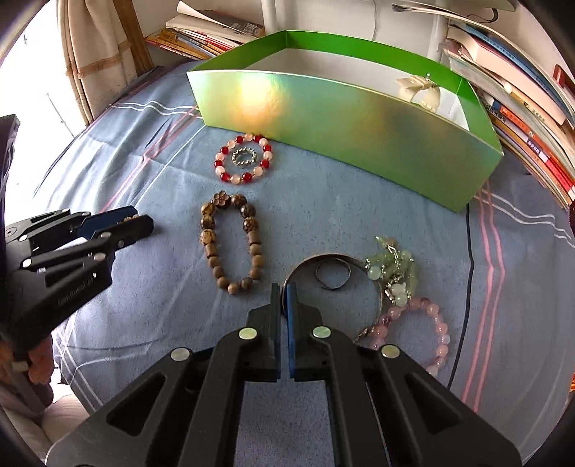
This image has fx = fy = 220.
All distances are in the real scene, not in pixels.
The Euclidean distance from the spot at column 217, row 208 to the spot at column 262, row 139 measures 79 mm.
From where the picture was taken, the spot at column 98, row 218 is about 128 mm away.
The picture puts the spot at column 288, row 413 at a depth of 93 mm.
In camera coordinates, the spot at column 231, row 352 has a depth of 65 mm.
